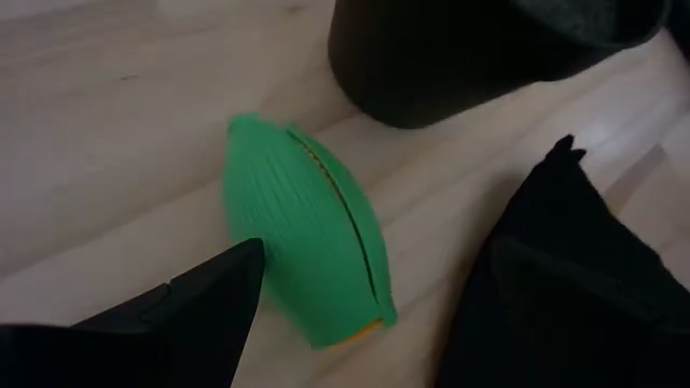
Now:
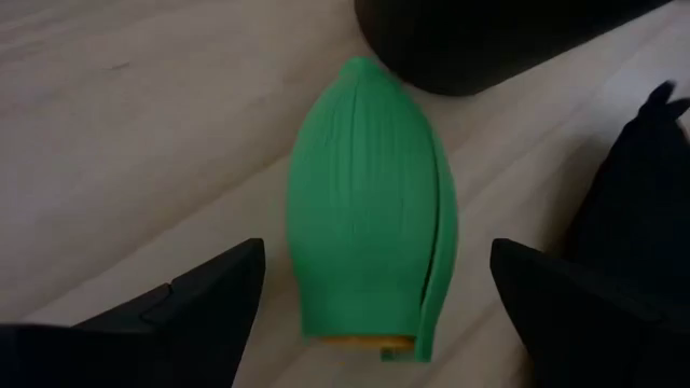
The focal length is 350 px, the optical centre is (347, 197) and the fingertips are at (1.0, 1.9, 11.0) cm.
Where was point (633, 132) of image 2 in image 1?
[540, 172]
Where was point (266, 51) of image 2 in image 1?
[251, 77]
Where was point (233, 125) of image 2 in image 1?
[214, 134]
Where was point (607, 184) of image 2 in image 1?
[512, 213]
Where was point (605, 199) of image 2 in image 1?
[509, 225]
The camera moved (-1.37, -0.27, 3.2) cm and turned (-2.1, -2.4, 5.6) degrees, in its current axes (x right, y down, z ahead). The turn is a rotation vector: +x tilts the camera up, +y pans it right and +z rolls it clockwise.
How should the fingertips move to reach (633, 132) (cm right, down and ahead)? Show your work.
Match in image 1: (540, 172)
Lens distortion: small
Without the rotation = (540, 172) rotated by (2.1, 2.4, -5.6) degrees = (556, 138)
Shift in x = 556 - 633 = -77 px
Pixels from centre = 556 - 347 = 209 px
Depth = (focal length · move right - pixels from centre · move ahead) / shift = (350 · (-1.37) - 209 · 3.2) / (-77) = (-479.5 - 668.8) / (-77) = -1148.3 / (-77) = 14.9 cm
Right of the camera = (x - centre x) · depth / focal length = (633 - 347) · 14.9 / 350 = 12.2 cm
Down from the camera = (y - centre y) · depth / focal length = (132 - 197) · 14.9 / 350 = -2.8 cm
From the fingertips = (right, down, depth) - fingertips = (12.2, -2.8, 14.9) - (1.0, 1.9, 11.0) = (11.2, -4.7, 3.9) cm
Between the fingers? no
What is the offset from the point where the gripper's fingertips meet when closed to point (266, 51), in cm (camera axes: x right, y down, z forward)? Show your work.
Match in image 1: (251, 77)
Lens distortion: small
Without the rotation = (251, 77) rotated by (2.1, 2.4, -5.6) degrees = (254, 73)
Shift in y = 73 - 51 = 22 px
Pixels from centre = 73 - 197 = -124 px
Depth = (focal length · move down - pixels from centre · move ahead) / shift = (350 · (-0.27) - (-124) · 3.2) / 22 = (-94.5 - (-396.8)) / 22 = 302.3 / 22 = 13.7 cm
Right of the camera = (x - centre x) · depth / focal length = (266 - 347) · 13.7 / 350 = -3.2 cm
Down from the camera = (y - centre y) · depth / focal length = (51 - 197) · 13.7 / 350 = -5.7 cm
From the fingertips = (right, down, depth) - fingertips = (-3.2, -5.7, 13.7) - (1.0, 1.9, 11.0) = (-4.2, -7.6, 2.7) cm
Between the fingers? no
